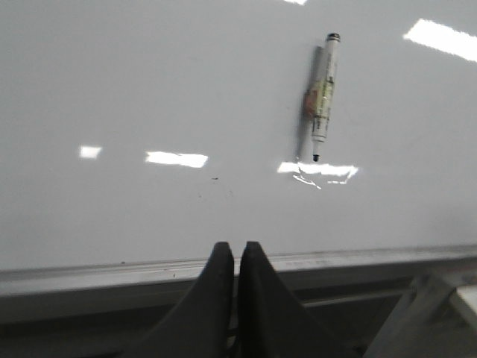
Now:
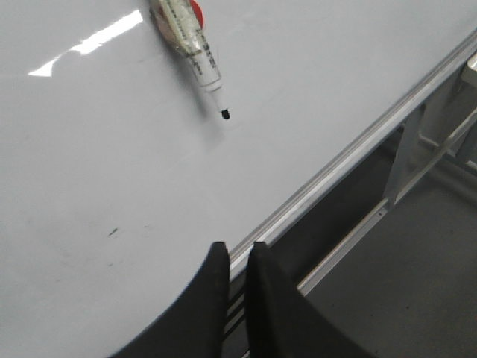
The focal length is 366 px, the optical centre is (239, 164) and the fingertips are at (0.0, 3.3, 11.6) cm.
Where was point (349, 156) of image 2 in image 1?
[362, 257]
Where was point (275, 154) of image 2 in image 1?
[320, 213]
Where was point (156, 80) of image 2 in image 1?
[288, 121]
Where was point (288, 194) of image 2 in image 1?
[312, 248]
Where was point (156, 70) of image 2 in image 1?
[291, 117]
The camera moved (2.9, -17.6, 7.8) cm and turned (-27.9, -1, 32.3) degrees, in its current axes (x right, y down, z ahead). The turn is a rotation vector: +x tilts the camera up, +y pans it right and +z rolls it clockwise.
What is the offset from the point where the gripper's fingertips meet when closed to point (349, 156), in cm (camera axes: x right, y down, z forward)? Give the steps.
In image 1: (362, 257)
Lens distortion: small
With the camera's turn undone = (362, 257) rotated by (27.9, 1, -32.3) degrees = (355, -3)
Parallax in y = -3 - 156 = -159 px
Pixels from centre = -3 - 164 = -167 px
Depth = (focal length * move down - pixels from centre * move ahead) / parallax = (366 * (-17.6) - (-167) * 7.8) / (-159) = (-6441.6 - (-1302.6)) / (-159) = -5139 / (-159) = 32.3 cm
Right of the camera = (x - centre x) * depth / focal length = (349 - 239) * 32.3 / 366 = 9.7 cm
Down from the camera = (y - centre y) * depth / focal length = (156 - 164) * 32.3 / 366 = -0.7 cm
Offset = (right, down, depth) - fingertips = (9.7, -0.7, 32.3) - (0.0, 3.3, 11.6) = (9.7, -4.0, 20.7) cm
Would the fingertips close on that exact spot? no
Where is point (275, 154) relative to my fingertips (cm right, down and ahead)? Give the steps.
In image 1: (320, 213)
Lens distortion: small
With the camera's turn undone = (320, 213) rotated by (27.9, 1, -32.3) degrees = (296, -21)
Parallax in y = -21 - 154 = -175 px
Pixels from centre = -21 - 164 = -185 px
Depth = (focal length * move down - pixels from centre * move ahead) / parallax = (366 * (-17.6) - (-185) * 7.8) / (-175) = (-6441.6 - (-1443)) / (-175) = -4998.6 / (-175) = 28.6 cm
Right of the camera = (x - centre x) * depth / focal length = (275 - 239) * 28.6 / 366 = 2.8 cm
Down from the camera = (y - centre y) * depth / focal length = (154 - 164) * 28.6 / 366 = -0.8 cm
Offset = (right, down, depth) - fingertips = (2.8, -0.8, 28.6) - (0.0, 3.3, 11.6) = (2.8, -4.1, 17.0) cm
Would the fingertips close on that exact spot? no
